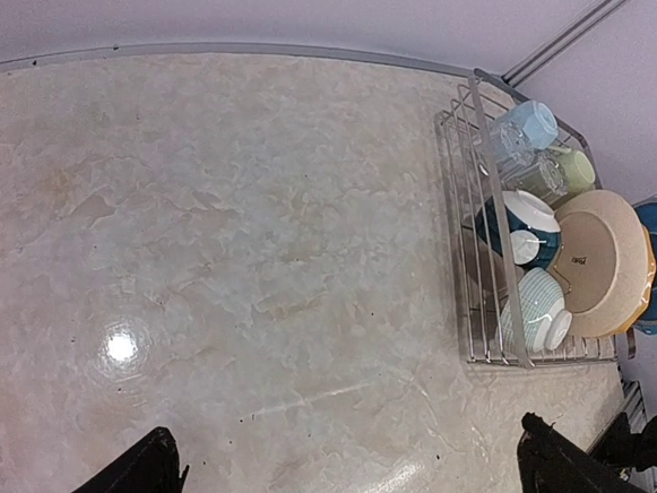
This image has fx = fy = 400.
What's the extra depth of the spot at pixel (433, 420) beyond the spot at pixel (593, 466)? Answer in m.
around 0.344 m
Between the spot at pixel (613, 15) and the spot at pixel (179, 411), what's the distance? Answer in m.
around 0.954 m
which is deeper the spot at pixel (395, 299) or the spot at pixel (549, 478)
the spot at pixel (395, 299)
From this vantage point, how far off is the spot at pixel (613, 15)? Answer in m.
around 0.560 m
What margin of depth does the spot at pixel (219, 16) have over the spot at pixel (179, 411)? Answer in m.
around 0.131 m
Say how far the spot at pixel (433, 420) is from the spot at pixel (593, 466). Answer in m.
around 0.379 m
